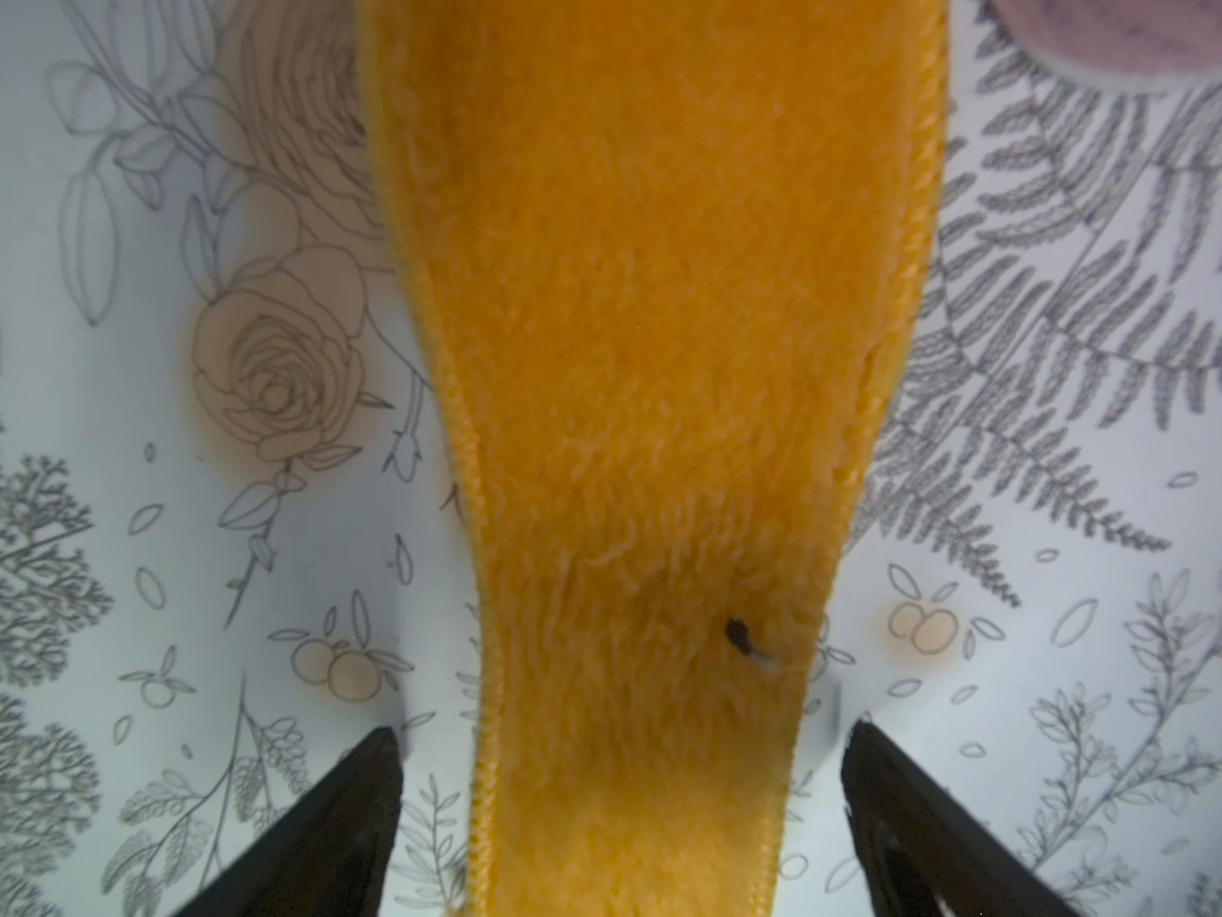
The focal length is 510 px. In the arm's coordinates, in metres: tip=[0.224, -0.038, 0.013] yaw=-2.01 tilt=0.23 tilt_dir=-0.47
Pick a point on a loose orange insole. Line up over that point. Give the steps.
Loose orange insole: at (640, 398)
Going straight down, the gripper lands at: (620, 754)
Gap right in the picture ≈ 0.003 m
Gap up in the picture ≈ 0.062 m
Picture right, in the arm's axes = (cos(yaw), sin(yaw)) = (cos(-2.01), sin(-2.01)) = (-0.425, -0.905)
Picture up, in the arm's axes = (-sin(yaw), cos(yaw)) = (0.905, -0.425)
Move = gap right × picture right + gap up × picture up = 0.003 × (-0.425, -0.905) + 0.062 × (0.905, -0.425) = (0.055, -0.029) m
Goal = tip + move = (0.224, -0.038) + (0.055, -0.029) = (0.279, -0.067) m
Length of the move = √(0.055² + (-0.029)²) = 0.062 m
Lined up before the move (within 0.02 m)? 0.062 ≥ 0.02, so no
